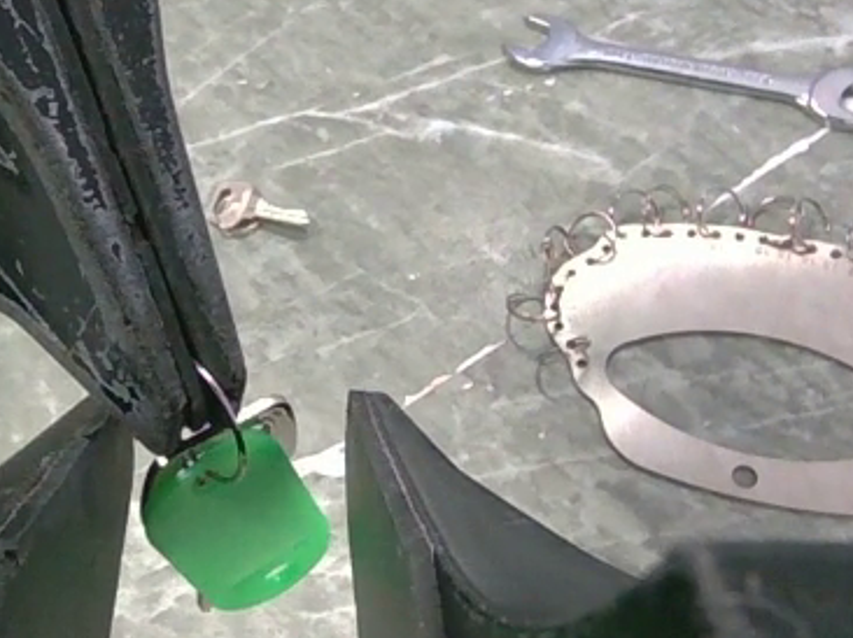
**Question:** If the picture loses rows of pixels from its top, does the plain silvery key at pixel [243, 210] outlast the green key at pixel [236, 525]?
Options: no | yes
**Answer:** no

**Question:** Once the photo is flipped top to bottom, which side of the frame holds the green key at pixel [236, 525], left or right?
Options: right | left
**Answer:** left

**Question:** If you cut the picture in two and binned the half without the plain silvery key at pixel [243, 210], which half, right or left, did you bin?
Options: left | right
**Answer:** right

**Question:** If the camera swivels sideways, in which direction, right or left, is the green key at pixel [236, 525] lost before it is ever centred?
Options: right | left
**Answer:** right

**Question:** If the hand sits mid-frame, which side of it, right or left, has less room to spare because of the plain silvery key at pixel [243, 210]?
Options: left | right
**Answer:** left

